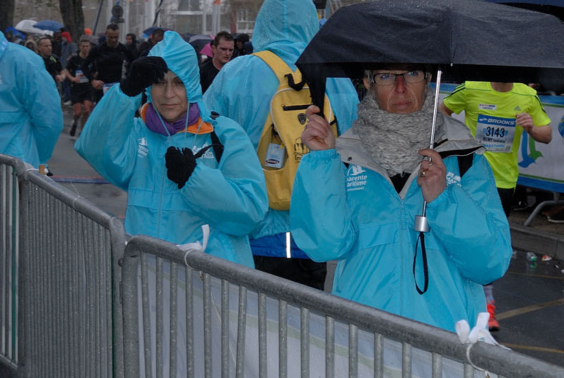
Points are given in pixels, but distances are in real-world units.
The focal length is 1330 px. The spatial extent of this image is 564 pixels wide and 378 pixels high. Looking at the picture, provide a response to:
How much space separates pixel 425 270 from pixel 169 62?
1724mm

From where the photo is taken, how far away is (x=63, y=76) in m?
27.8

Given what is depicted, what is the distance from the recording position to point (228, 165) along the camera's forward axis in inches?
204

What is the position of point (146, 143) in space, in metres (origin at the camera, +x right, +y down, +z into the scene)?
(-0.55, -0.19, 5.36)

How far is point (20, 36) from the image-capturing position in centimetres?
3143

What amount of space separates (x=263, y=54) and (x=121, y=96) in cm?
112

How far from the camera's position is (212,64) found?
1461 cm

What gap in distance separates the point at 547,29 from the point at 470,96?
4988 mm

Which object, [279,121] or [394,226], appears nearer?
[394,226]

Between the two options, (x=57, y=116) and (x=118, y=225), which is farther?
(x=57, y=116)

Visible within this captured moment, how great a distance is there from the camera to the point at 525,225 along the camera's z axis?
1303cm

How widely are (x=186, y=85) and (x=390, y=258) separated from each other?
156 centimetres

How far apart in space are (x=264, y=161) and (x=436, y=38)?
80.6 inches

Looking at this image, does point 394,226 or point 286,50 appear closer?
point 394,226

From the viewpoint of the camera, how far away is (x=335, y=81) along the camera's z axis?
636 centimetres

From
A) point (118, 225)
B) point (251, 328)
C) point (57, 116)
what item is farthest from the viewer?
point (57, 116)

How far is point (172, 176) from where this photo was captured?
16.4 feet

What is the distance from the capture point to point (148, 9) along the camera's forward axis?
159 feet

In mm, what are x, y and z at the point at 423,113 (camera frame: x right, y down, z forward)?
(448, -240, 4233)

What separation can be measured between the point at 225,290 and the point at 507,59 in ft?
4.56

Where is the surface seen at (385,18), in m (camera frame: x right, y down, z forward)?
(0.34, -0.55, 4.33)

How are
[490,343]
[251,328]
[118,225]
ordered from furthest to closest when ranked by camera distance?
[118,225]
[251,328]
[490,343]

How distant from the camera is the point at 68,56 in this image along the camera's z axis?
30.6 m
